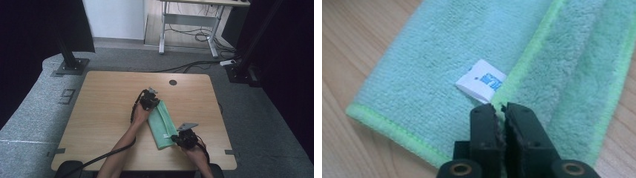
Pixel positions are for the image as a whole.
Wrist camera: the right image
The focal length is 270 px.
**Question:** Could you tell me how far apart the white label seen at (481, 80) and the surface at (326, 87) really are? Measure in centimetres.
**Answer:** ~9.3 centimetres

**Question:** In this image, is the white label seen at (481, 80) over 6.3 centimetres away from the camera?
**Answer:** Yes

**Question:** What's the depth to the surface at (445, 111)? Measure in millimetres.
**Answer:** ~129 millimetres

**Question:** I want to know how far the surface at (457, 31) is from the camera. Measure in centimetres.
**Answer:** ~16.0 centimetres

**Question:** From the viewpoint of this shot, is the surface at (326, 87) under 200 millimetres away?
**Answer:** Yes

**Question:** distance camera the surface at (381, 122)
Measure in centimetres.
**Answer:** ~12.5 centimetres

